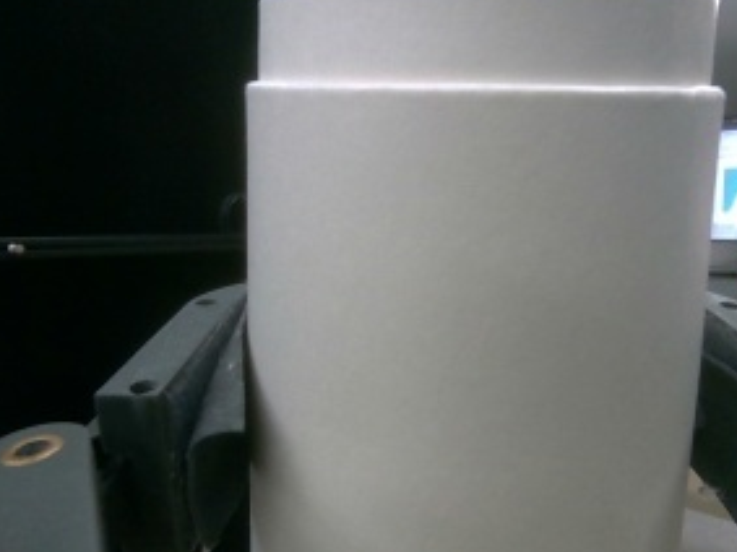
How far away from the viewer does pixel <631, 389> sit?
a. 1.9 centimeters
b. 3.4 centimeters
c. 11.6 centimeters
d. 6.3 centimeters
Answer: d. 6.3 centimeters
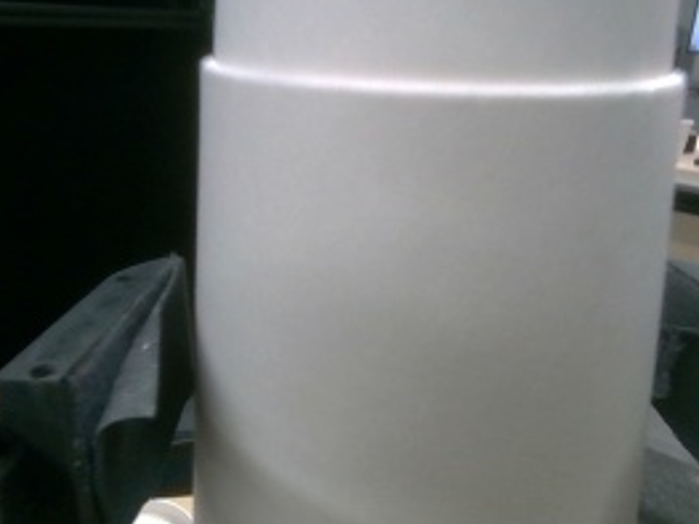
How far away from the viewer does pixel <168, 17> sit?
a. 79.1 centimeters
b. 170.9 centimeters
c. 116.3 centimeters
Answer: c. 116.3 centimeters
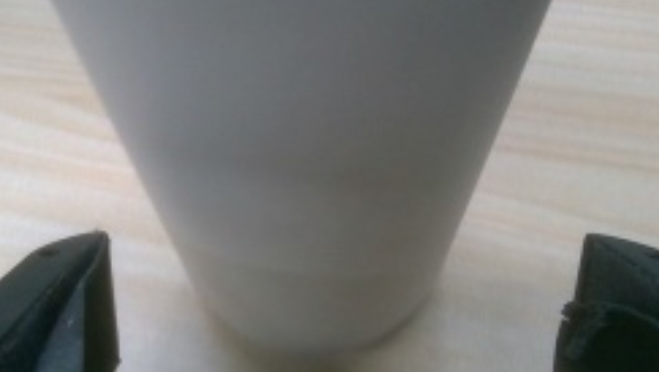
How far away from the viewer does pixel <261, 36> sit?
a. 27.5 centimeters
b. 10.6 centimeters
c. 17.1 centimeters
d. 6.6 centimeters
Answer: d. 6.6 centimeters
